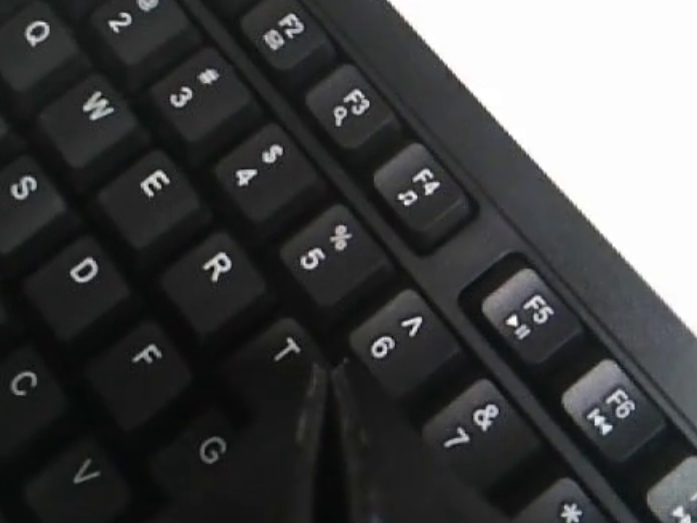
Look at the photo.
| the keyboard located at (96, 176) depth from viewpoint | 14.1 cm |
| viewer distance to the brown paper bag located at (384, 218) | no brown paper bag in this image |
